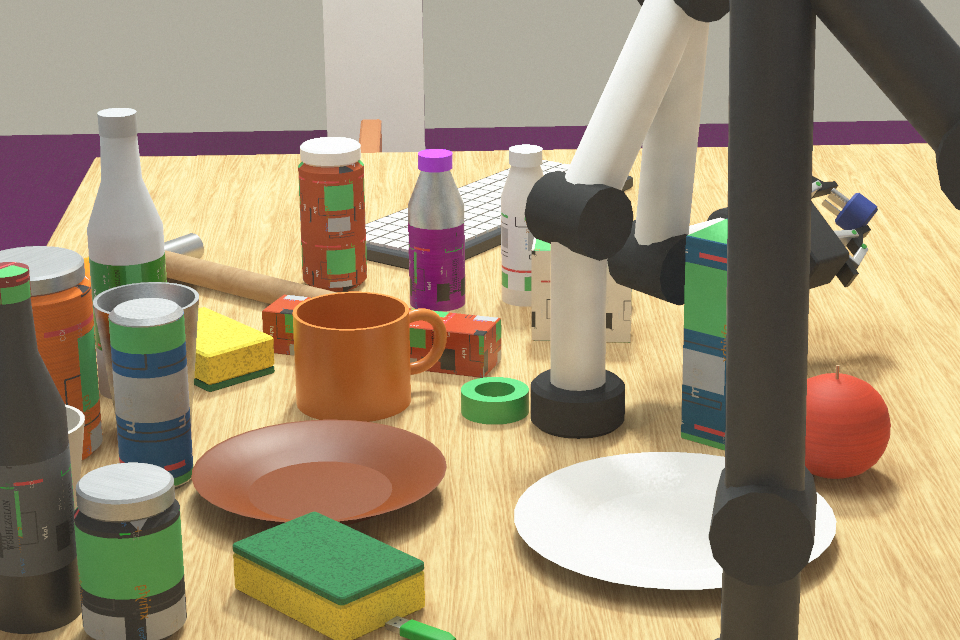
- Say the depth of the mug seen at (358,357). Round it.
- 1.6 meters
- Find the distance between the can seen at (152,385) and the mug seen at (358,357). Round it.
- 0.2 meters
- What is the distance between the camera and the jar seen at (129,553)? Round it.
- 1.3 meters
- How far does the can seen at (152,385) lie from the point of view of this shot? Round it.
- 1.5 meters
- I need to know which of point (799,85) and point (325,266) is farther from the camera.
- point (325,266)
- Is the bottle seen at (436,236) or point (908,41) the nearer one?
- point (908,41)
- What distance is there between the bottle seen at (436,236) and the jar seen at (129,553)? Round it.
- 0.6 meters
- Could you estimate how far point (530,411) is from the camera? Round it.
- 1.6 meters
